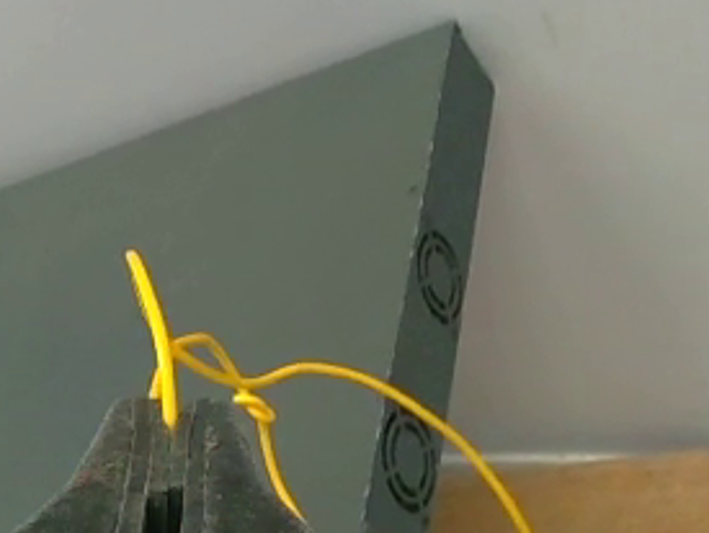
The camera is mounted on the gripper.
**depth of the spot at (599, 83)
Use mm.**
466 millimetres

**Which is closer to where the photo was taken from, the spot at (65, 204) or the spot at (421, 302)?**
the spot at (421, 302)

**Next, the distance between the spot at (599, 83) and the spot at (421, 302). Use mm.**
149 millimetres

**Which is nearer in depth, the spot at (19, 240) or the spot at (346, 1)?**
the spot at (346, 1)

